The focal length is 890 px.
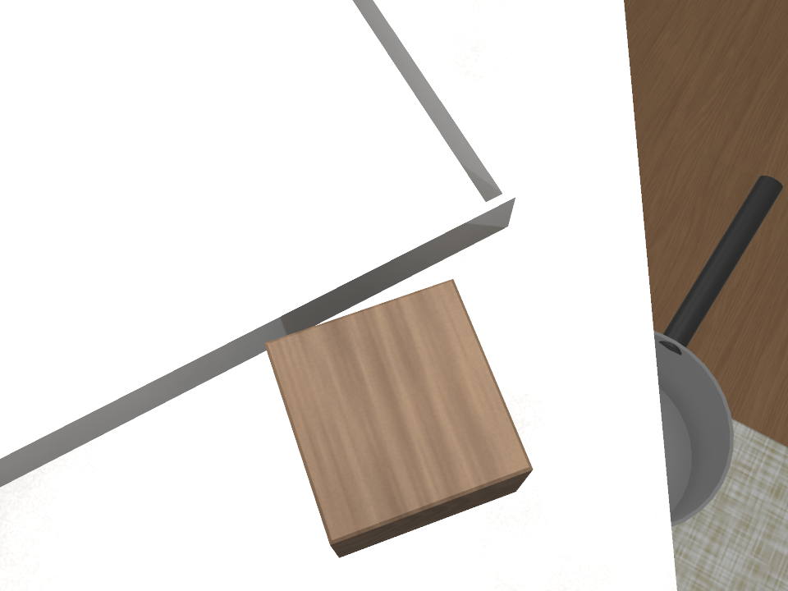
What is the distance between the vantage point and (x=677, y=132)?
1.626 m

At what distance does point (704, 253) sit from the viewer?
153.8 centimetres

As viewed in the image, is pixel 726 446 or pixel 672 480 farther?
pixel 672 480

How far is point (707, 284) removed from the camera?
2.451ft

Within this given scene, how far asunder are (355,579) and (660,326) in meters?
1.329

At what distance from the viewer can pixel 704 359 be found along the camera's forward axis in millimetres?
1469

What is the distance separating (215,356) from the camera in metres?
0.249

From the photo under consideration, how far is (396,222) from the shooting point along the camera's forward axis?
27.7 centimetres

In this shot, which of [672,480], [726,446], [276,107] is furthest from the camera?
[672,480]

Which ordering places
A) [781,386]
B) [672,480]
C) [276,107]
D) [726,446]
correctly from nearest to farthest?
[276,107] < [726,446] < [672,480] < [781,386]

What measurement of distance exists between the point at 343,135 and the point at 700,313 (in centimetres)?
53.5

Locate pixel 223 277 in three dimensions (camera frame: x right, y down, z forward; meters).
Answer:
(-0.052, -0.006, 0.271)

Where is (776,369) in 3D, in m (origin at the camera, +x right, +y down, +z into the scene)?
(0.629, 0.122, 1.461)

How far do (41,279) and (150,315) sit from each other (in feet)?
0.119

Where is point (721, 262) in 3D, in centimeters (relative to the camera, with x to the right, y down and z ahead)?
(27.6, -2.8, 75.0)

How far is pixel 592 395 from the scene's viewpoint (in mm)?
260

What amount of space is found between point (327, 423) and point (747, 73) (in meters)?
1.664

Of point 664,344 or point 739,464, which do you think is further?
point 739,464

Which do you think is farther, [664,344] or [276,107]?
[664,344]

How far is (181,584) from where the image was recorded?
241 mm

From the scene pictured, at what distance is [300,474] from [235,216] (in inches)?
3.27

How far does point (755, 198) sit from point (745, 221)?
23 mm

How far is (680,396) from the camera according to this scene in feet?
2.600
